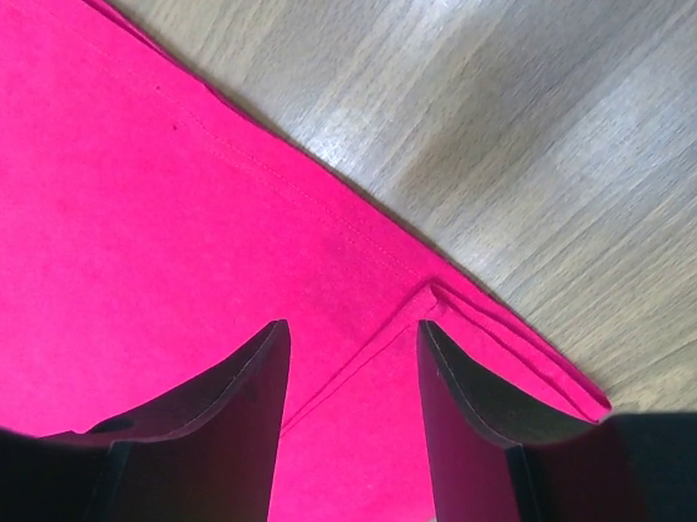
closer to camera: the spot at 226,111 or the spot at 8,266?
The spot at 226,111
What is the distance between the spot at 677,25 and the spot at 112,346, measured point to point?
12.0 inches
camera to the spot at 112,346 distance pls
11.1 inches
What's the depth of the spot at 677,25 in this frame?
6.4 inches
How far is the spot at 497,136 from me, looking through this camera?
7.5 inches
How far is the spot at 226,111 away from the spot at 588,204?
6.0 inches
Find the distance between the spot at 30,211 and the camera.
10.1 inches
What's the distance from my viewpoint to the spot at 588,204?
7.6 inches
